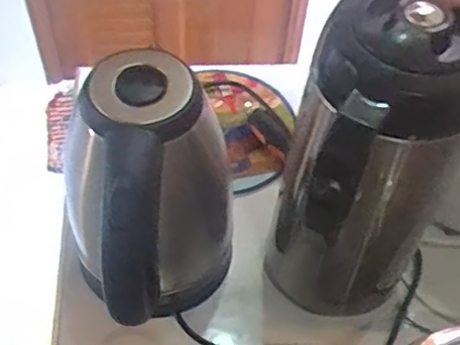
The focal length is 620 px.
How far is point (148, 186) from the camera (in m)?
0.466
